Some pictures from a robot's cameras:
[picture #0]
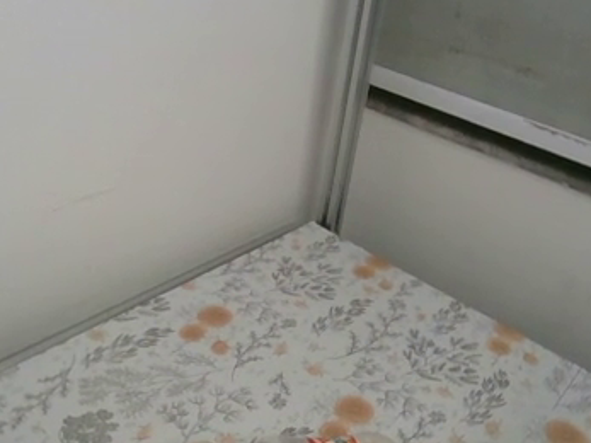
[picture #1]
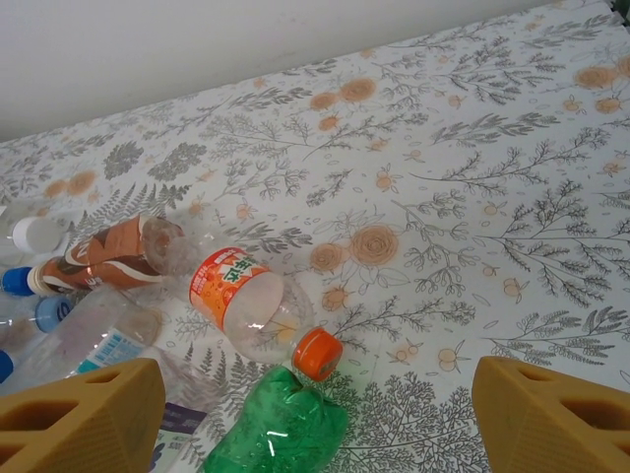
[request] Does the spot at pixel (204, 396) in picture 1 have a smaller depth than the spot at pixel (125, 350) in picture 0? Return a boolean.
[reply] True
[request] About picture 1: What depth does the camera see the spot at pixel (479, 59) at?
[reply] Roughly 40.3cm
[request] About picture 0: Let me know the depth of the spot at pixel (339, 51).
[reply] Roughly 94.3cm
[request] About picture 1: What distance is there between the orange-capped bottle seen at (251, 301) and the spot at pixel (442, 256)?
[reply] Roughly 14.9cm
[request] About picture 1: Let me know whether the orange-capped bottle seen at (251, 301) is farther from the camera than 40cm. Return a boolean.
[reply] False
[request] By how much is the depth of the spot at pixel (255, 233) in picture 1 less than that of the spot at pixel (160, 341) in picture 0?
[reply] 35.9cm
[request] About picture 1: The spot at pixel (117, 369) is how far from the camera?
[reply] Roughly 8.4cm
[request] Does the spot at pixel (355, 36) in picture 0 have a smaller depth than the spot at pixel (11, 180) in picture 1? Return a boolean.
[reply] False
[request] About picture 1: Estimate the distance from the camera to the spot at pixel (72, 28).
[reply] Roughly 50.3cm
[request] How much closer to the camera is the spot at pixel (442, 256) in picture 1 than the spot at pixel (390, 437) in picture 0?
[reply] 34.8cm
